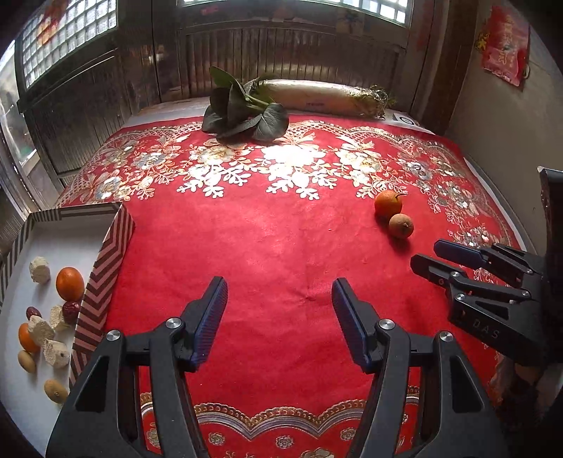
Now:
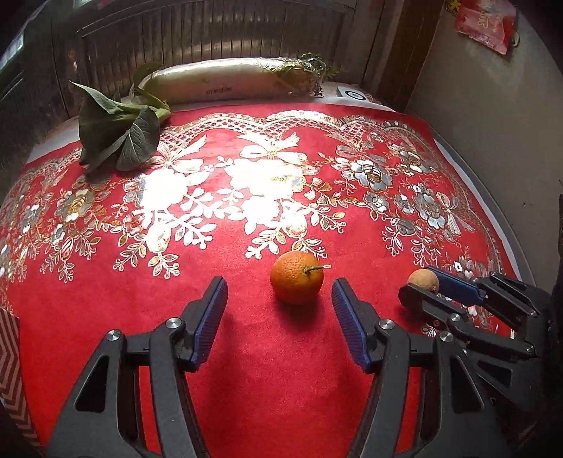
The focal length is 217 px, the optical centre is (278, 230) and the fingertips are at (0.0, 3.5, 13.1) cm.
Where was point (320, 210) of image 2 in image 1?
[392, 183]
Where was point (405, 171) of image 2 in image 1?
[441, 172]
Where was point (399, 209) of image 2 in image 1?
[437, 191]
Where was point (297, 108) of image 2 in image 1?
[369, 125]
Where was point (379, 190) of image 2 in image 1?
[424, 180]
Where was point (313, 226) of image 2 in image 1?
[390, 189]
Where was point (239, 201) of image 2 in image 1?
[347, 171]
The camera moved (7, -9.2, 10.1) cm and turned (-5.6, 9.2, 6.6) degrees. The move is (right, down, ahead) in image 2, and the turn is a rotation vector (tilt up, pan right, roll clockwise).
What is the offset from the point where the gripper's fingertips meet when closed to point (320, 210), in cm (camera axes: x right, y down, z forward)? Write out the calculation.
In image 1: (392, 183)
Lens distortion: too large to triangulate
Estimated depth ≈ 18.2 cm
Right of the camera = (x − centre x) × depth ÷ focal length = (320 − 278) × 18.2 ÷ 217 = 3.5 cm
Down from the camera = (y − centre y) × depth ÷ focal length = (210 − 230) × 18.2 ÷ 217 = -1.7 cm
From the fingertips = (right, down, depth) − fingertips = (3.5, -1.7, 18.2) − (0.0, 3.5, 13.1) = (3.5, -5.2, 5.1) cm
Between the fingers? no
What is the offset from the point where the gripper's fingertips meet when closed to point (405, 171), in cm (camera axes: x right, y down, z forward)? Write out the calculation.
In image 1: (441, 172)
Lens distortion: too large to triangulate
Estimated depth ≈ 23.4 cm
Right of the camera ≈ 16.0 cm
Down from the camera ≈ -7.5 cm
From the fingertips = (right, down, depth) − fingertips = (16.0, -7.5, 23.4) − (0.0, 3.5, 13.1) = (16.0, -11.0, 10.3) cm
Between the fingers? no
